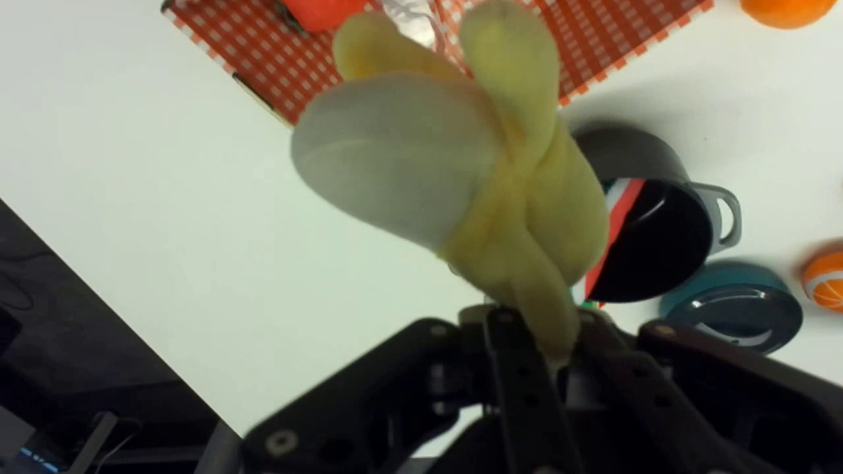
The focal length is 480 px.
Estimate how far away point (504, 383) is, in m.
0.094
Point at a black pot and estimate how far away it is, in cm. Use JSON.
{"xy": [668, 237], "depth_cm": 36.5}
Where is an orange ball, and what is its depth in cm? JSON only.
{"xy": [824, 272], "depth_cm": 39.9}
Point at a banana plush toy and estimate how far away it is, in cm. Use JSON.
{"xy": [437, 150], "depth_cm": 12.1}
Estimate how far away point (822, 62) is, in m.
0.323
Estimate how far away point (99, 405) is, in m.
2.387
